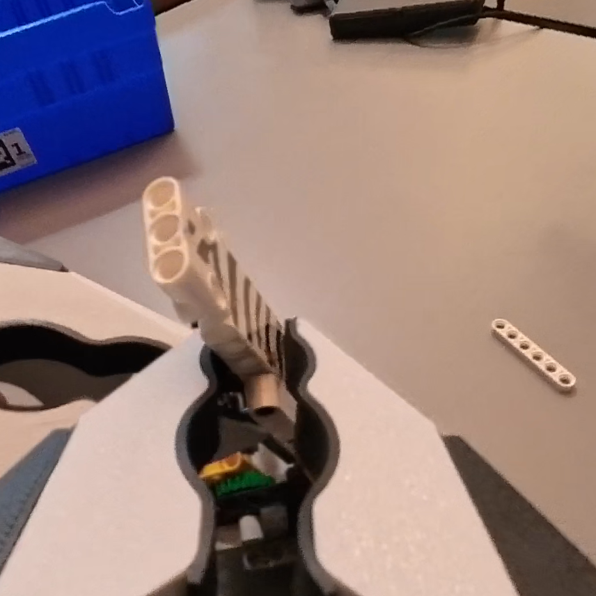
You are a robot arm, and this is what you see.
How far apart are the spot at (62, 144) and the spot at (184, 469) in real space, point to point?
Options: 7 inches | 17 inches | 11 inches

17 inches

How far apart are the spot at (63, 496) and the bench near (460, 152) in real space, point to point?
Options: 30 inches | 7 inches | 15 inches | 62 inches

15 inches

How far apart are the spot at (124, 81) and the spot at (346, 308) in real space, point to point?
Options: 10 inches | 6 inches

10 inches

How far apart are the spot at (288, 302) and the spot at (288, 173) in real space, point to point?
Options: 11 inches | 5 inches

5 inches

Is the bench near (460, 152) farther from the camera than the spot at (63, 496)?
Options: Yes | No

Yes

